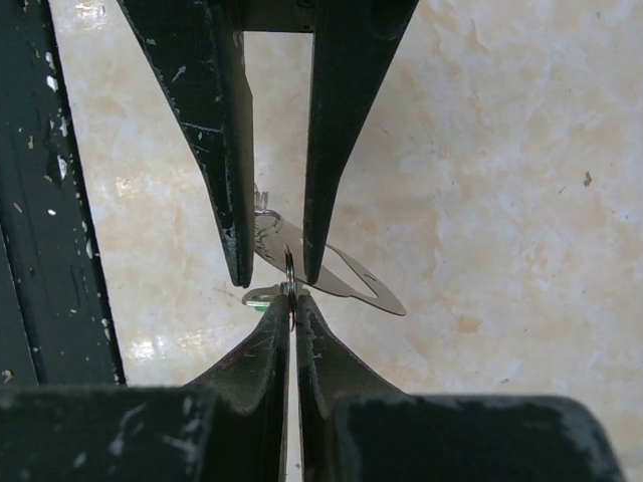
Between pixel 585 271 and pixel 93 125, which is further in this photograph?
pixel 585 271

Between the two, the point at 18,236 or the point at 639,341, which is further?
the point at 639,341

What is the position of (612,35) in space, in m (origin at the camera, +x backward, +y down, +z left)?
(-0.328, -0.153, -0.216)

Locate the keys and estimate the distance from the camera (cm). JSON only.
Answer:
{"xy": [355, 284], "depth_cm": 34.1}

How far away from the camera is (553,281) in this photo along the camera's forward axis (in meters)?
0.347

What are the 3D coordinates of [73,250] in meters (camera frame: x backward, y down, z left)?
(-0.327, 0.007, 0.191)

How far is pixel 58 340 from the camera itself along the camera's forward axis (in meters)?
0.333

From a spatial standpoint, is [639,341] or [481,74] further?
[639,341]

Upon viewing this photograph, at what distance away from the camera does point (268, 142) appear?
0.326 meters

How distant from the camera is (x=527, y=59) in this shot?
1.073 ft

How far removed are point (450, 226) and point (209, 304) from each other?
197 mm

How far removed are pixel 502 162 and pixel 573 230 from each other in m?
0.078

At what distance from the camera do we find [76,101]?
316 millimetres

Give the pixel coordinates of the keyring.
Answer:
[289, 266]

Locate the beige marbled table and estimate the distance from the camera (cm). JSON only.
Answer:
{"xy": [533, 181], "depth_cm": 33.8}

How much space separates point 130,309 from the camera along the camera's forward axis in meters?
0.335

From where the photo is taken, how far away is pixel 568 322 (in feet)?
1.154

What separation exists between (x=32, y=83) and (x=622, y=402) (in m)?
0.527

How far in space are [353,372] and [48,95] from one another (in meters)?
0.338

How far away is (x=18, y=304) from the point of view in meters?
0.325
